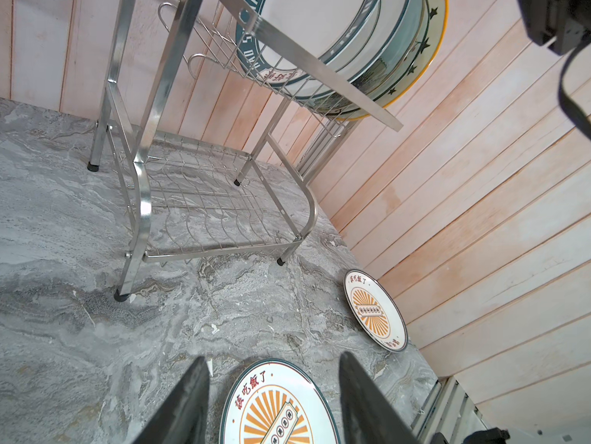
[request] Is the gripper going to be short of the plate @ (277, 411) even after moving 30 cm in the direction it points? Yes or no?
[reply] No.
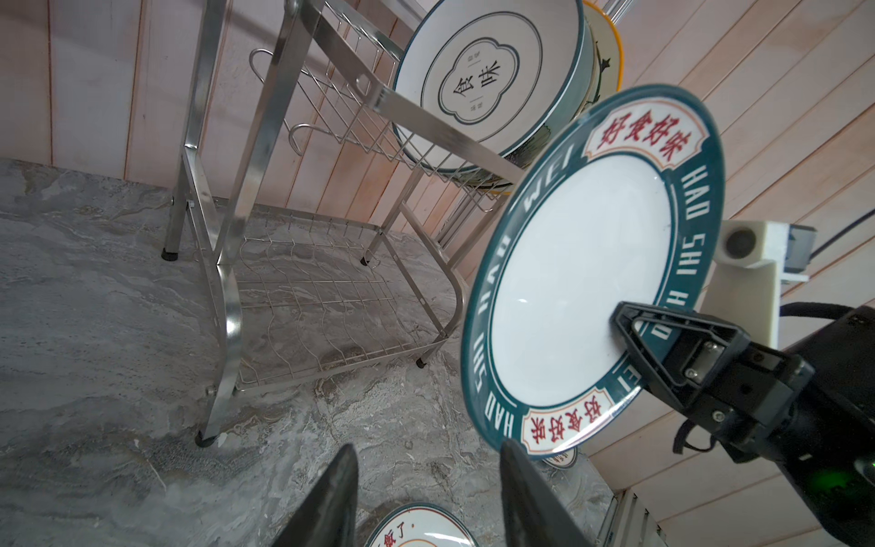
[request] Is the gripper going to be short of the plate @ (606, 232) even after moving 25 cm in the direction it points? Yes or no?
[reply] No.
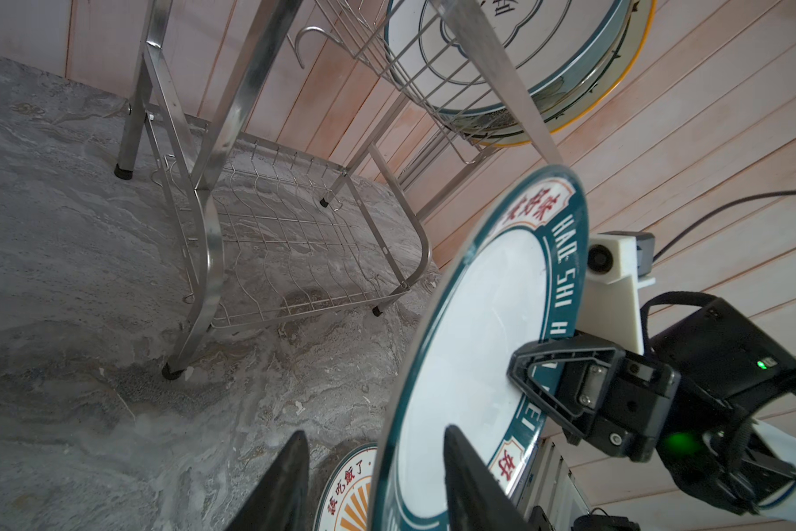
[request] Is the gripper going to be short of the plate @ (510, 292) even after moving 6.6 cm in the direction it points? Yes or no?
[reply] Yes.
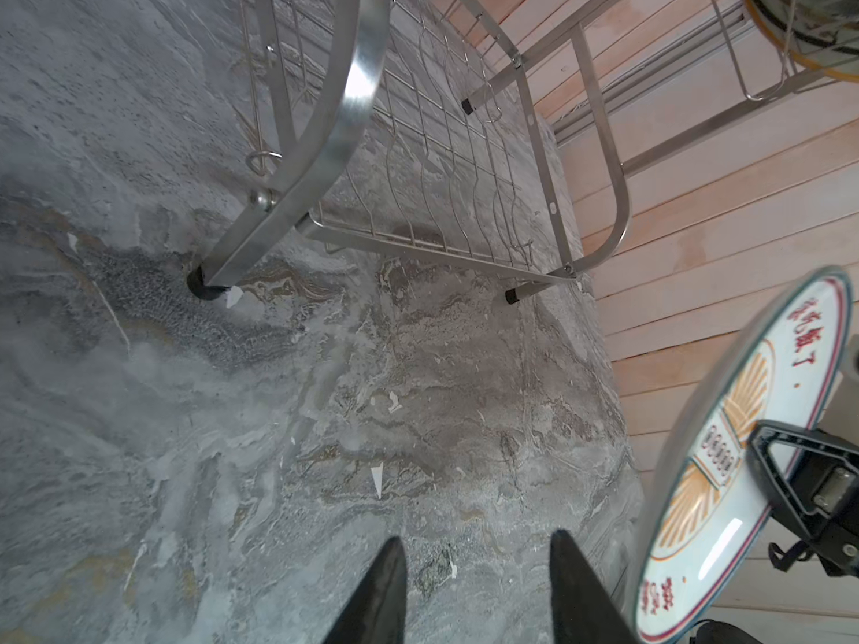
[request] Is the gripper going to be short of the plate @ (773, 375) even after moving 20 cm in the direction it points? Yes or no?
[reply] No.
